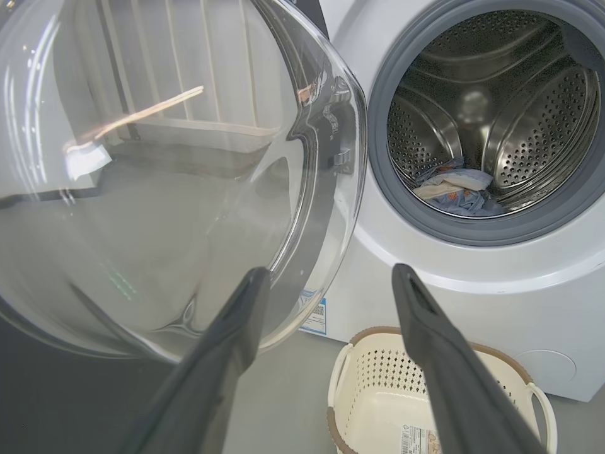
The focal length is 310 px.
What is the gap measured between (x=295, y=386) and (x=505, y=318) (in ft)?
1.25

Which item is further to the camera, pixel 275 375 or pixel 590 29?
pixel 275 375

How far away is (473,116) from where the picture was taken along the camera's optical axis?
0.64 m

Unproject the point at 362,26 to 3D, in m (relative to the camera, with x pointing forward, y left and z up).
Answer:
(0.356, -0.071, 0.241)

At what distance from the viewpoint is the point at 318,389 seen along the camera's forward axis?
0.56 meters

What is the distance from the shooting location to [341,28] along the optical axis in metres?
0.36

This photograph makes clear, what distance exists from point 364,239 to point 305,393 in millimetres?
298

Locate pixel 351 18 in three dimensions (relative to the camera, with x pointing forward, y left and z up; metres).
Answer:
(0.350, -0.057, 0.246)

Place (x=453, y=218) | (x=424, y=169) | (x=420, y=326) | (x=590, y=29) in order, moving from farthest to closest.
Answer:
(x=424, y=169)
(x=453, y=218)
(x=590, y=29)
(x=420, y=326)

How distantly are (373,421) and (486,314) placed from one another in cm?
25.4

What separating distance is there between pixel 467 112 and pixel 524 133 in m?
0.13

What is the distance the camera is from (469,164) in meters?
0.66

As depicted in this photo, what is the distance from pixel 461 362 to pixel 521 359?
0.57 metres

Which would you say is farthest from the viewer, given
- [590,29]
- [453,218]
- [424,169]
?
[424,169]

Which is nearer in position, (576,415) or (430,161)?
(576,415)

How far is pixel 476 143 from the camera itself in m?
0.66

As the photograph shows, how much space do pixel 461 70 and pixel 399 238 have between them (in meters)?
0.41

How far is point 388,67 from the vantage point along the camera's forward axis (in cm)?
36.5

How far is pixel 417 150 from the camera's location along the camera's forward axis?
26.74 inches

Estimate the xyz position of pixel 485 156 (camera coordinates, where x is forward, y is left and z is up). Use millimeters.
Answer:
(648, -412, 158)

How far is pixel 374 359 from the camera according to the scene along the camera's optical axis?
0.52m

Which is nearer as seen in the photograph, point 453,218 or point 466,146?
point 453,218

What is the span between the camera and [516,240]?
404 millimetres
